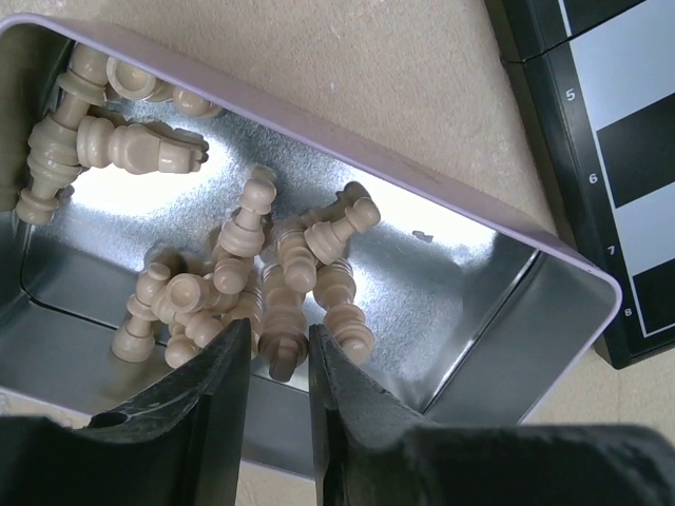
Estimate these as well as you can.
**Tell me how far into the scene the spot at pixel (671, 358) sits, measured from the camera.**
About 229 millimeters from the camera.

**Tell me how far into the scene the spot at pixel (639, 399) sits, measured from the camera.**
About 239 millimeters from the camera.

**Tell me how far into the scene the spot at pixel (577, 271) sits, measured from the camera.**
About 165 millimeters from the camera.

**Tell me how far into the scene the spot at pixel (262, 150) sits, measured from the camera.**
About 163 millimeters from the camera.

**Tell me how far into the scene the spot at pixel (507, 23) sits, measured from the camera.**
About 145 millimeters from the camera.

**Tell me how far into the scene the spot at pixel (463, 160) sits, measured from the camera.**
About 176 millimeters from the camera.

